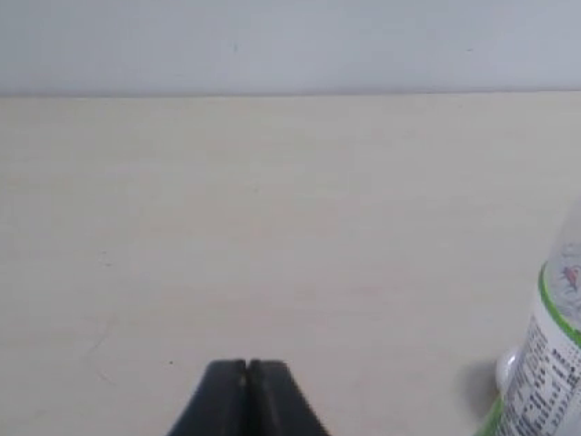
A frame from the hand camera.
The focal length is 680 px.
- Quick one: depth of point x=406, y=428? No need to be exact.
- I'd say 34cm.
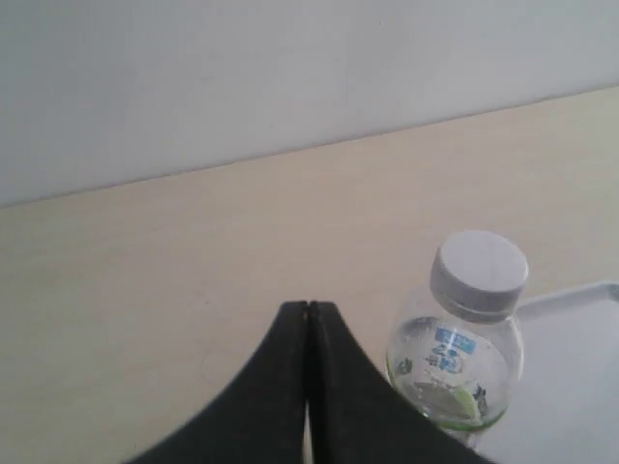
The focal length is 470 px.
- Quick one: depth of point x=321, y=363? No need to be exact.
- I'd say 9cm.
